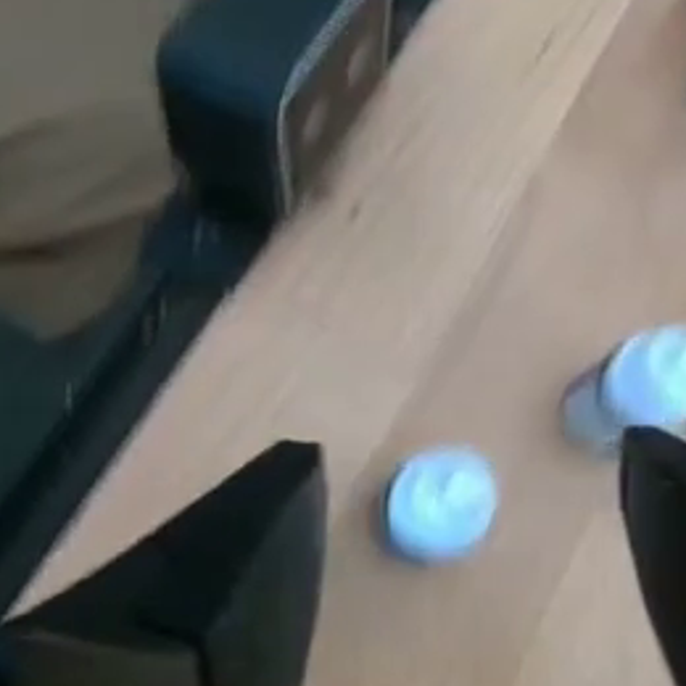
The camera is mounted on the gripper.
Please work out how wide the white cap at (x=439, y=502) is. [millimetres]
That'd be about 19 mm.
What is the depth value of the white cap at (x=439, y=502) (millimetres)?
140 mm from the camera.
